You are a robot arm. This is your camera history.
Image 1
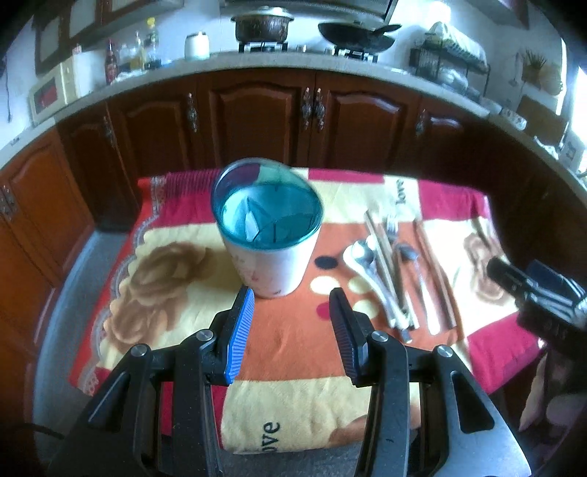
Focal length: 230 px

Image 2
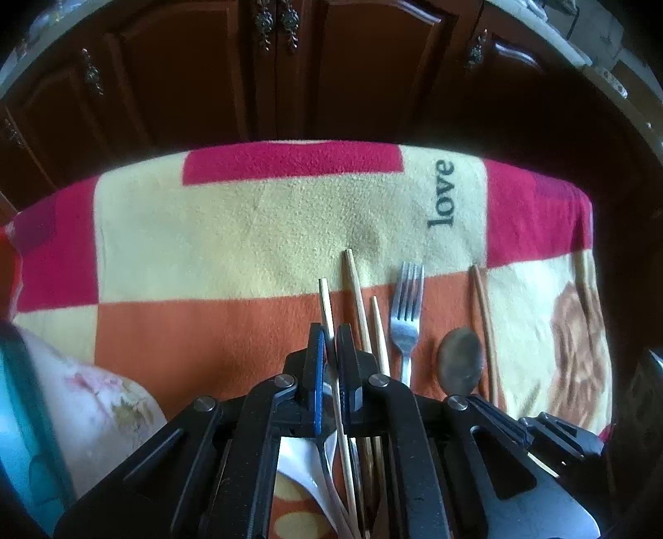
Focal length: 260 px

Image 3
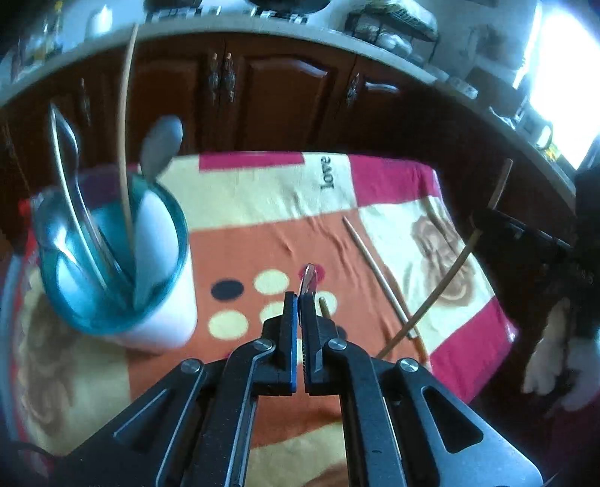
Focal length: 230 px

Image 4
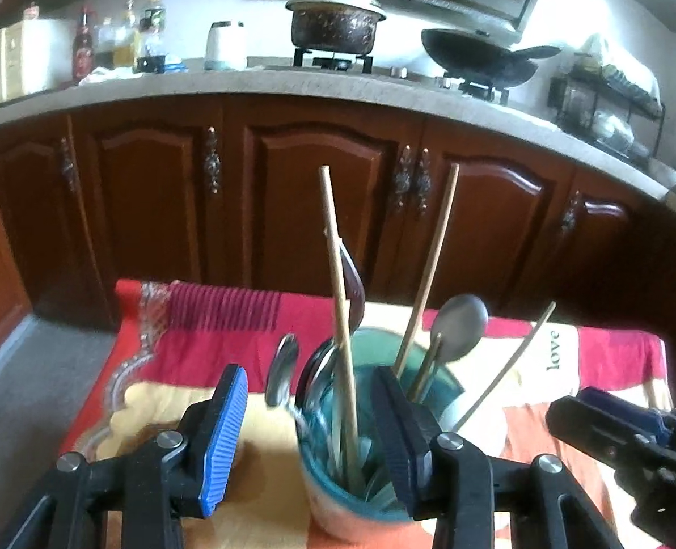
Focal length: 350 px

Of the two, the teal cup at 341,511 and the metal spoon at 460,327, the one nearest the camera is the teal cup.
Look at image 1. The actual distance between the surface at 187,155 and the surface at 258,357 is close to 79.6 cm.
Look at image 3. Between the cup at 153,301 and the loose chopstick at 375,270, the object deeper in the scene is the loose chopstick.
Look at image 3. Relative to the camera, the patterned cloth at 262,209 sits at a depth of 32.3 cm.
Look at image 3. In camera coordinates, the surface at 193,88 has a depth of 48.6 cm.
